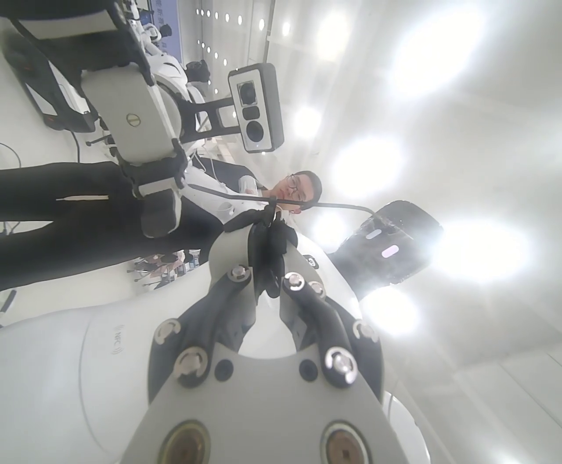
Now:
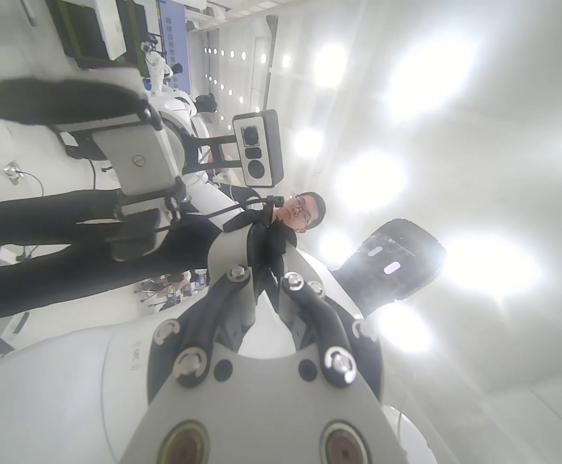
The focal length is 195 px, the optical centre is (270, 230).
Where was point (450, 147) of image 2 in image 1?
[451, 132]
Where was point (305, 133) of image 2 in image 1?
[304, 112]
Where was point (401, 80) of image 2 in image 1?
[407, 55]
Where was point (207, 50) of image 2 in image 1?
[199, 11]
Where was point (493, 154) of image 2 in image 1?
[493, 140]
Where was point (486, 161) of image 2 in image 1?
[485, 147]
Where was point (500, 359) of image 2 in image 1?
[476, 337]
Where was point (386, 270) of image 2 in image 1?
[384, 254]
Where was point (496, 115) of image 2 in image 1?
[500, 98]
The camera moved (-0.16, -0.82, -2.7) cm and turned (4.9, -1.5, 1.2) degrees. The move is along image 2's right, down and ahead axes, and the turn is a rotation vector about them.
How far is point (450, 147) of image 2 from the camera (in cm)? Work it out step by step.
Same point in image 1: (451, 132)
Lens distortion: small
Corrected for the turn = (451, 132) rotated by (-4.9, 1.5, -1.2) degrees = (451, 146)
Parallax in x = 451 - 450 = 1 px, too small to triangulate
Depth by eye ≈ 328.6 cm
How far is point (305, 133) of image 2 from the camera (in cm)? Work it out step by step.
Same point in image 1: (304, 112)
Lens distortion: small
Corrected for the turn = (304, 112) rotated by (-4.9, 1.5, -1.2) degrees = (305, 133)
Parallax in x = 305 - 305 = 0 px, too small to triangulate
Depth by eye ≈ 489.1 cm
